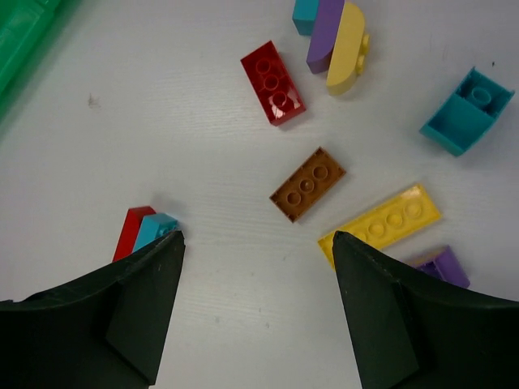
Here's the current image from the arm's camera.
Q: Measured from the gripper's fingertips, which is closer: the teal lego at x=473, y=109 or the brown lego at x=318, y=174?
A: the brown lego
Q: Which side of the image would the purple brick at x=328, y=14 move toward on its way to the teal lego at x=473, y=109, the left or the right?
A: right
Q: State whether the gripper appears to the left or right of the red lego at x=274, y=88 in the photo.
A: left
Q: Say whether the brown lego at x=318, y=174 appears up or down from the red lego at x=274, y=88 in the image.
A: down
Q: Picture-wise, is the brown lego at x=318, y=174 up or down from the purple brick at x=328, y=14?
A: down
